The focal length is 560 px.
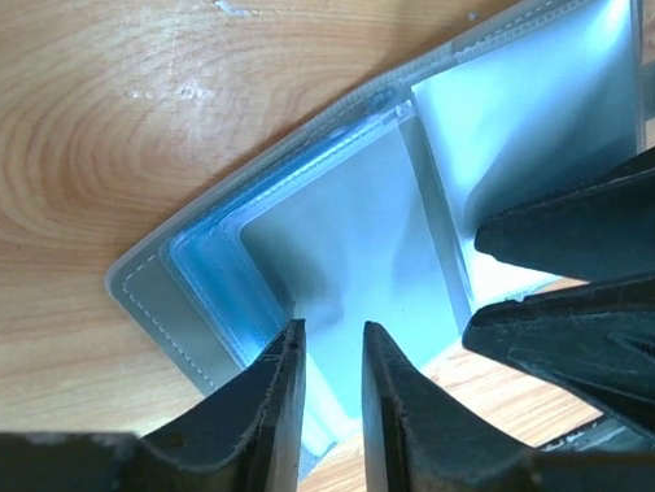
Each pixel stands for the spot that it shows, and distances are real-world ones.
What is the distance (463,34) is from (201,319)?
10.1cm

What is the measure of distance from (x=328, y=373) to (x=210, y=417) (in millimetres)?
86

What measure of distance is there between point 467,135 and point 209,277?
7.9cm

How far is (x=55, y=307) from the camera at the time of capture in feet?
0.407

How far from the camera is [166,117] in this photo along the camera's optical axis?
0.120 metres

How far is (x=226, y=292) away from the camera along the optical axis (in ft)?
0.459

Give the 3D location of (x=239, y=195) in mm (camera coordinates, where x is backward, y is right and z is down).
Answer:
(-132, -21, -12)

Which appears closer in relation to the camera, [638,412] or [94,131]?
[94,131]

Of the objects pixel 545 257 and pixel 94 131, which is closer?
pixel 94 131

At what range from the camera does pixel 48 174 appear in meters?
0.112

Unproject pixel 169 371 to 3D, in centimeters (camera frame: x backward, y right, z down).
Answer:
(-14.7, -4.2, 3.3)

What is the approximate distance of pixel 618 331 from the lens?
0.408 feet

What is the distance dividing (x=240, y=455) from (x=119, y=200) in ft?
0.230

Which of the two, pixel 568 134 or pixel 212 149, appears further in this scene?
pixel 568 134

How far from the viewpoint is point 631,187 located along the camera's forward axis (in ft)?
0.478

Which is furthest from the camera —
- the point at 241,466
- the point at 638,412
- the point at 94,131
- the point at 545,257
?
the point at 545,257

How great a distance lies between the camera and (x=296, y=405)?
132mm

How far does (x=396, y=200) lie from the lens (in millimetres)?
151

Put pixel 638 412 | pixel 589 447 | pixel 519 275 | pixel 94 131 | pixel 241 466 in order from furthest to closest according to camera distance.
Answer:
pixel 589 447
pixel 519 275
pixel 638 412
pixel 94 131
pixel 241 466

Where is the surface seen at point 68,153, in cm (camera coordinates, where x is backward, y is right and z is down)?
(-11.3, -5.2, -1.8)

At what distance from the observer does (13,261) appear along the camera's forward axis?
11.6 cm

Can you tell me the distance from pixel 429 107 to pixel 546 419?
0.671 ft
